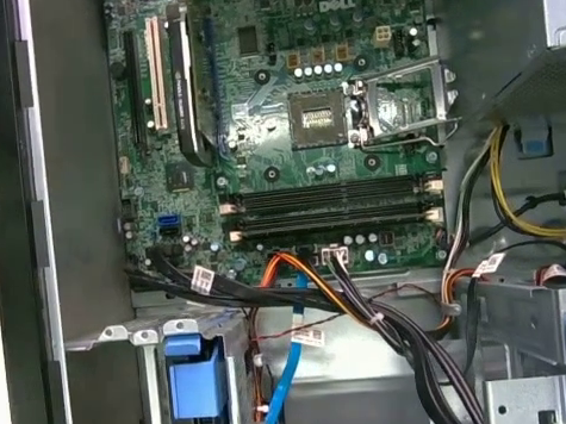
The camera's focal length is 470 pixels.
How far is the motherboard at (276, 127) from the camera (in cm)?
35.2
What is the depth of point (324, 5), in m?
0.355
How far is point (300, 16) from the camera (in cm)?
35.7
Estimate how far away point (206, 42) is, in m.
0.342
